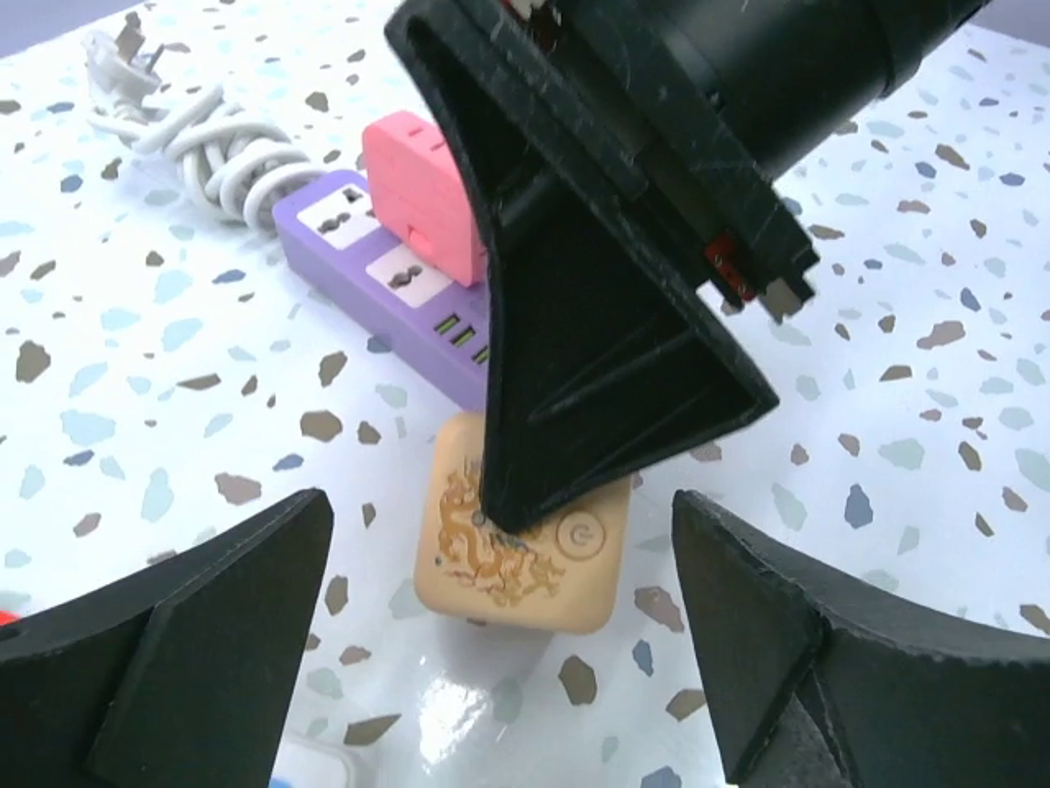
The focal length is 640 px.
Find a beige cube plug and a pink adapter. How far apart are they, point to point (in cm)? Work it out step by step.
Beige cube plug: pixel (545, 578), depth ≈ 17.0 cm
Pink adapter: pixel (420, 204), depth ≈ 25.4 cm
Difference in the image plane ≈ 13.4 cm
Depth difference = 25.4 − 17.0 = 8.4 cm
Straight-line distance = √(difference in the image plane² + depth difference²) = √(13.4² + 8.4²) = 15.8 cm
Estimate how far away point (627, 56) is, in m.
0.110
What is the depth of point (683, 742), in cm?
20.6
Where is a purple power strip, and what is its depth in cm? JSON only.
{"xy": [432, 319], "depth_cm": 26.5}
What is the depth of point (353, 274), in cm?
27.7
